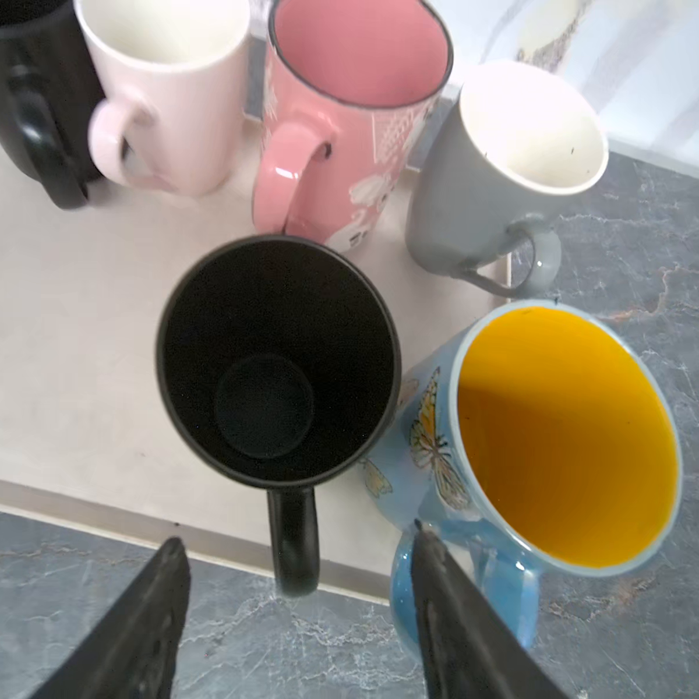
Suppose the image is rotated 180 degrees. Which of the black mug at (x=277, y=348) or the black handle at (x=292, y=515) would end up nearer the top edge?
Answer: the black handle
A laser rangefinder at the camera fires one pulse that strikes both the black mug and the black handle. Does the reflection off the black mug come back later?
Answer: yes
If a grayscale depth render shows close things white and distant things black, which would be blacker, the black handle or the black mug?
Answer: the black mug
